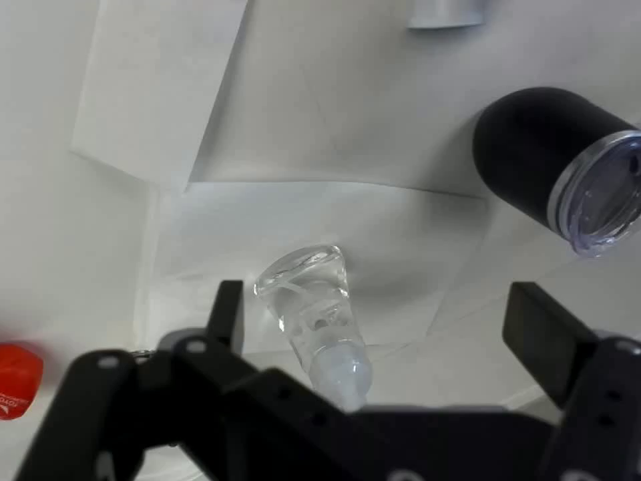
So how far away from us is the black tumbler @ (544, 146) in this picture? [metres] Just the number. 0.343
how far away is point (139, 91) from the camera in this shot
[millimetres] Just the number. 313
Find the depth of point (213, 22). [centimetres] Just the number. 30.5
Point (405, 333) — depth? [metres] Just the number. 0.522
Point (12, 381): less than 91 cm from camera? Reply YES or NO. YES
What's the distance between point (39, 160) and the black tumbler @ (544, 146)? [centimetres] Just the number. 34.1
